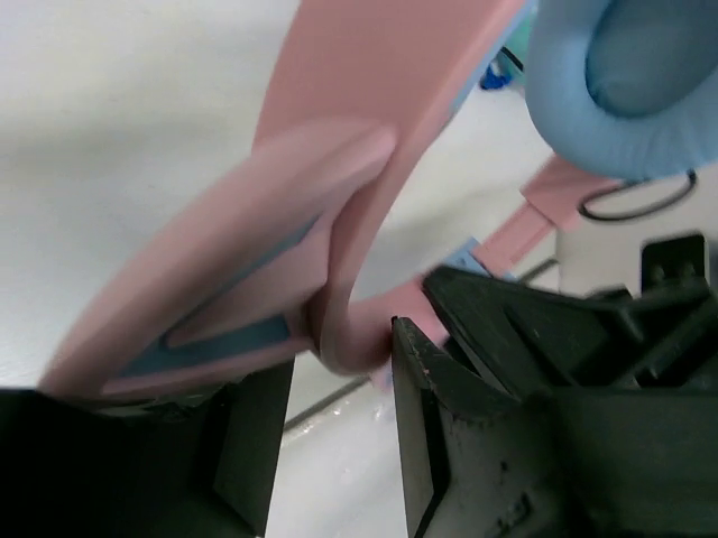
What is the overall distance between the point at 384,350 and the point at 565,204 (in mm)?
109

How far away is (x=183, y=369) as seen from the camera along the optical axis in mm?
87

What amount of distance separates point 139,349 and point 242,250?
0.024 metres

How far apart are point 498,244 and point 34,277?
0.237 metres

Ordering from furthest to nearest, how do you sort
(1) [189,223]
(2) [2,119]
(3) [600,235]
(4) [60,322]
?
1. (3) [600,235]
2. (4) [60,322]
3. (2) [2,119]
4. (1) [189,223]

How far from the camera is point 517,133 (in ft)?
1.818

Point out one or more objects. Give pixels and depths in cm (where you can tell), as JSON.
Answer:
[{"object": "blue ear cup", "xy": [628, 79], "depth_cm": 13.2}, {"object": "band", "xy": [348, 336]}]

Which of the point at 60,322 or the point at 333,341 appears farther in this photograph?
the point at 60,322

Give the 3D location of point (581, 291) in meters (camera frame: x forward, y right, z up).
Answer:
(0.715, 0.363, -0.031)

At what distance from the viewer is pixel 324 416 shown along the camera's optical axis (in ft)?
1.302

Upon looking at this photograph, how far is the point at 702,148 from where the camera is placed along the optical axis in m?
0.124

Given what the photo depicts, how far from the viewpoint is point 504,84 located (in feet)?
1.640

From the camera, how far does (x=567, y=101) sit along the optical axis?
144mm

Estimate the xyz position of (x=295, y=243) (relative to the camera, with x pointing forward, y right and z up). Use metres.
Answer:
(0.089, -0.013, 0.006)

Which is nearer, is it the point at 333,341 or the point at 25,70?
the point at 333,341

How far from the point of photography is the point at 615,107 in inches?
5.42

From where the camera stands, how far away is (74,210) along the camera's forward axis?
0.237 metres

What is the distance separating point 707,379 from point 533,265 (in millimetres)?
502
